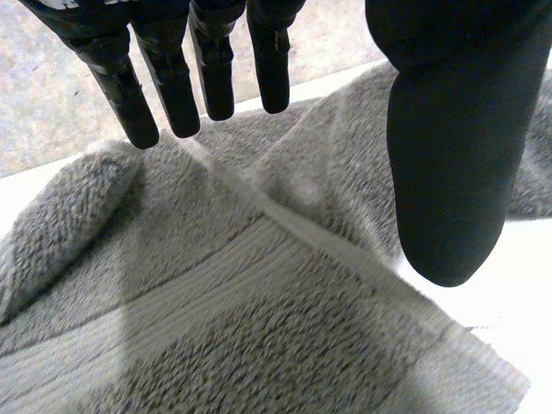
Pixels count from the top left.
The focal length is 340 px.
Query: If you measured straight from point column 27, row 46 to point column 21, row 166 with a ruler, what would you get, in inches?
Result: 7.9 inches
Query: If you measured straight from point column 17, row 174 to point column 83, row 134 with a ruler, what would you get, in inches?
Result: 5.0 inches
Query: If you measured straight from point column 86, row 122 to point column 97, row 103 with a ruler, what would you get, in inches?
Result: 1.6 inches
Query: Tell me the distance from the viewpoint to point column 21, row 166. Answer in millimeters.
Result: 596 millimeters
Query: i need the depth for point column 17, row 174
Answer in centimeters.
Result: 58.5 centimeters
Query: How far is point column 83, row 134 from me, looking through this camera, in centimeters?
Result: 61.8 centimeters
